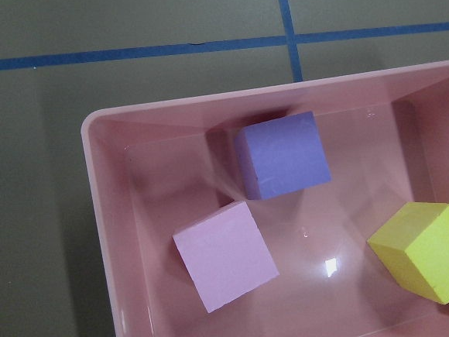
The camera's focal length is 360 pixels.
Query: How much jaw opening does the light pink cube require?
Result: 2.4 in
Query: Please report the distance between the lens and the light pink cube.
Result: 10.8 in
